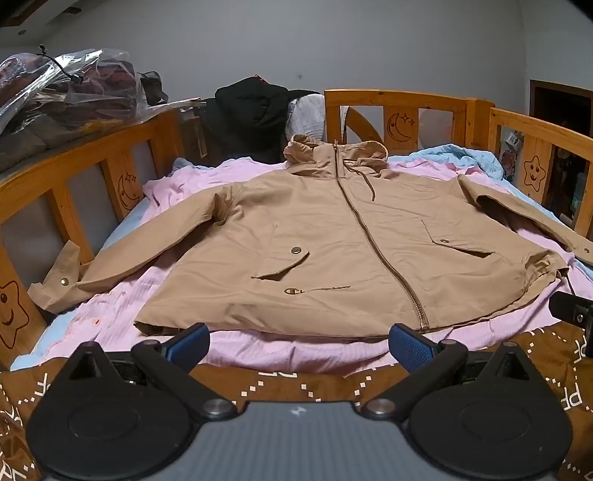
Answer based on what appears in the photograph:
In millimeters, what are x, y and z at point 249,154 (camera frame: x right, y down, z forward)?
(-197, -365, 1136)

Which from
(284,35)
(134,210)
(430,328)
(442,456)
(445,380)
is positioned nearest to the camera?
(442,456)

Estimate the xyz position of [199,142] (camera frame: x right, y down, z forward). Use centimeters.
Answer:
(-42.8, -43.6, 113.7)

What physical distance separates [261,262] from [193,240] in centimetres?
12.7

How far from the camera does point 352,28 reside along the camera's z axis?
5.458 ft

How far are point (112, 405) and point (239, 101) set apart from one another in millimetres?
1185

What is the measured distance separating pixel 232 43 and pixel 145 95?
1.543 meters

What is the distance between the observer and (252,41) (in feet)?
5.714

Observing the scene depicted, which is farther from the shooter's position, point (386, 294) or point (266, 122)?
point (266, 122)

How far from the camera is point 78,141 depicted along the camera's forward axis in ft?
1.345

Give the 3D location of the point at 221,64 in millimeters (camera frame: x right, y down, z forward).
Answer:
(-590, -1386, 1831)

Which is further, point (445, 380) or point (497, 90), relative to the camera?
point (497, 90)

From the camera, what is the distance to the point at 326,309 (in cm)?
26.9

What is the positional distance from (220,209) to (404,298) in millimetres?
323

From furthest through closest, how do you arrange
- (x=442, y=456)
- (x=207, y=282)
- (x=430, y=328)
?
(x=207, y=282), (x=430, y=328), (x=442, y=456)

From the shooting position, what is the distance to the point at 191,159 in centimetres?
108.0

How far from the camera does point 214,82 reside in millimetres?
1901

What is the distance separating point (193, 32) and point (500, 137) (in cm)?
223.2

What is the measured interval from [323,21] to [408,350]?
7.590ft

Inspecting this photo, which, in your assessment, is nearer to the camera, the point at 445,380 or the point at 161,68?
the point at 445,380

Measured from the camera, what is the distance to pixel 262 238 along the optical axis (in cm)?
42.4

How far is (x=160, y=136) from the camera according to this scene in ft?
2.564

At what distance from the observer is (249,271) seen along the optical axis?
34.1 cm
